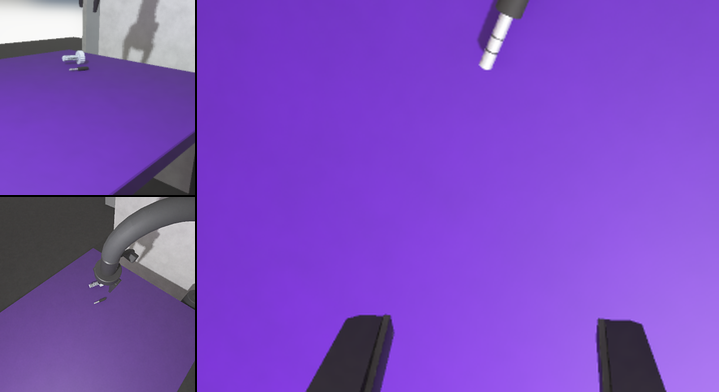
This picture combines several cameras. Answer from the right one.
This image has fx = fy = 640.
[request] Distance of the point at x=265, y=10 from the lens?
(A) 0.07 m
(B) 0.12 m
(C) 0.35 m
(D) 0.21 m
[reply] (C)
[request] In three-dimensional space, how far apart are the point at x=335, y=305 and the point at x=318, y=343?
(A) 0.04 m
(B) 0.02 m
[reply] (A)
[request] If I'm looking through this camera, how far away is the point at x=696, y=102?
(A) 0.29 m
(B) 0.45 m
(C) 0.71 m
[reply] (A)
